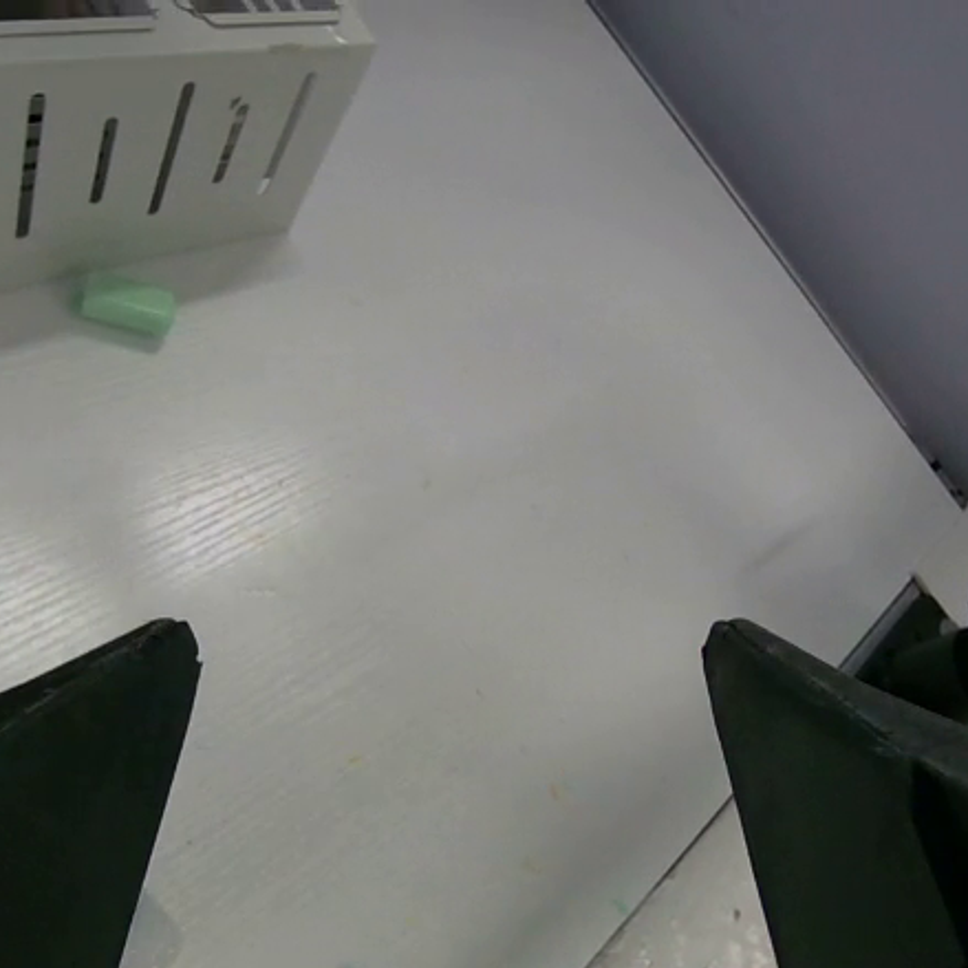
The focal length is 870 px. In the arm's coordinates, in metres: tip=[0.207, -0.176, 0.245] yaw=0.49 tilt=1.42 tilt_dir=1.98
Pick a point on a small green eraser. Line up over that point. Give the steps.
Small green eraser: pixel (111, 298)
Where the gripper would land: (182, 850)
Error right in the picture ≈ -0.075 m
Error up in the picture ≈ 0.233 m
Picture right, in the arm's axes = (cos(yaw), sin(yaw)) = (cos(0.49), sin(0.49)) = (0.882, 0.471)
Picture up, in the arm's axes = (-sin(yaw), cos(yaw)) = (-0.471, 0.882)
Move = error right · picture right + error up · picture up = -0.075 · (0.882, 0.471) + 0.233 · (-0.471, 0.882) = (-0.176, 0.170) m
New position = tip + move = (0.207, -0.176) + (-0.176, 0.170) = (0.031, -0.006) m
Distance to move = √((-0.176)² + 0.170²) = 0.245 m
Already lined up (within 0.02 m)? 0.245 ≥ 0.02, so no
